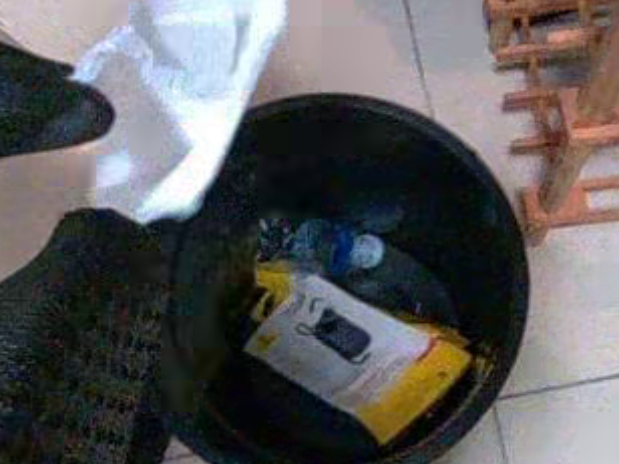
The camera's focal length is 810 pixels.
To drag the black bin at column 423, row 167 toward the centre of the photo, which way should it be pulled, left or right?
left
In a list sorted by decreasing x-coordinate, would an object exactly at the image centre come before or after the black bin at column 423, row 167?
after
